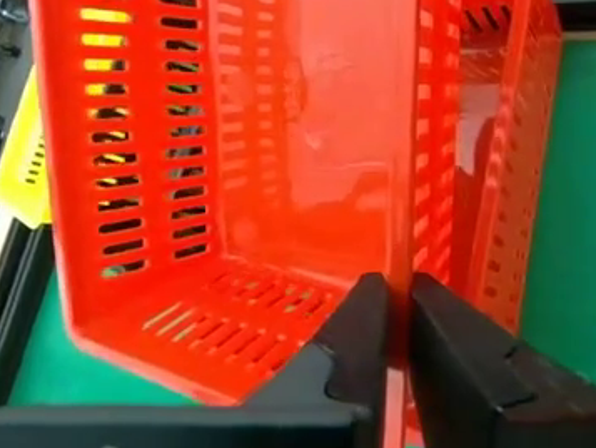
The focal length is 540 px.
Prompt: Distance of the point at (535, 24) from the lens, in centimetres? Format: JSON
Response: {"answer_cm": 13.3}

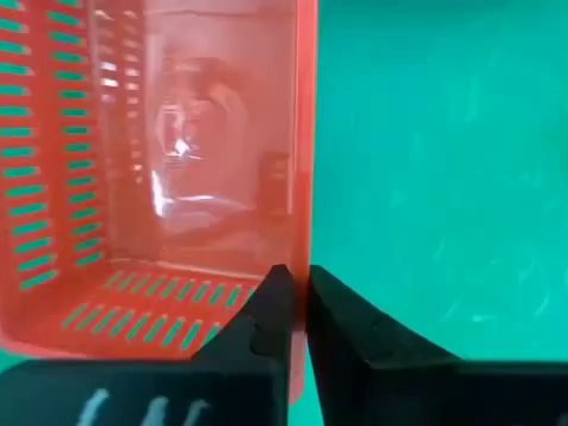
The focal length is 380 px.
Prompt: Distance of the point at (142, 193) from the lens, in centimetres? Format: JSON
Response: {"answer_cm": 17.2}

